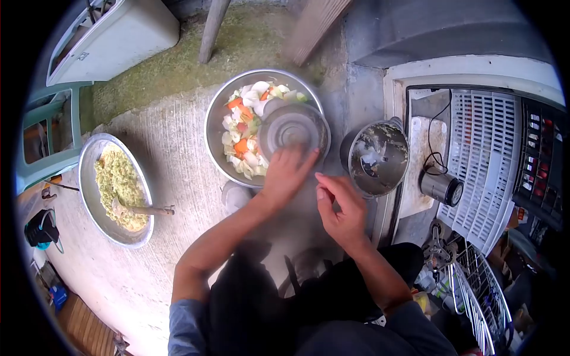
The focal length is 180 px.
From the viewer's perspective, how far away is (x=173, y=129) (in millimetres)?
420

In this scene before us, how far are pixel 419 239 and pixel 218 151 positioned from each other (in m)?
0.860

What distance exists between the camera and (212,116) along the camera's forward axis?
37.5 centimetres

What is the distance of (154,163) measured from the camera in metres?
0.429

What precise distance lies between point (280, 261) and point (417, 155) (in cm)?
57.8

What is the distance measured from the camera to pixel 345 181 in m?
0.271

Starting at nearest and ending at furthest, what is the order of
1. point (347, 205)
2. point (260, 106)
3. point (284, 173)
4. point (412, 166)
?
point (347, 205) → point (284, 173) → point (260, 106) → point (412, 166)

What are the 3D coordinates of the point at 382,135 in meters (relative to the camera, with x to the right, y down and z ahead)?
(0.223, -0.111, 0.442)

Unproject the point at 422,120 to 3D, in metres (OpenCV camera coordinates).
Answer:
(0.367, -0.169, 0.431)

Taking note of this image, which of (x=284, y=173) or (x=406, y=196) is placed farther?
(x=406, y=196)

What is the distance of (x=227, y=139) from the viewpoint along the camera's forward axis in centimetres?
44.3

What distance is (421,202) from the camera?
0.544 meters

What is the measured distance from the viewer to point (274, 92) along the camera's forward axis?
42.6 cm

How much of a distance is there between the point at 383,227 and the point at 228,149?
20.72 inches

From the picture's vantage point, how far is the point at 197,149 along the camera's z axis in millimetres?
458

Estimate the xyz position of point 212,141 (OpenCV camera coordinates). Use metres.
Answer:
(-0.204, -0.085, 0.396)

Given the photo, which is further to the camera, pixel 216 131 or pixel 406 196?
pixel 406 196

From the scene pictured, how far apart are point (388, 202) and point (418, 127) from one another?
0.245 meters

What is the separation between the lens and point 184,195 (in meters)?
0.490

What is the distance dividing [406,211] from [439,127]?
0.313 metres

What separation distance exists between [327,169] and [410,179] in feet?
0.876

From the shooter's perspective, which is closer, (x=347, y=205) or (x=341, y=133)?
(x=347, y=205)

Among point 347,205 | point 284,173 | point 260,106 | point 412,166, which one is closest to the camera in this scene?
point 347,205
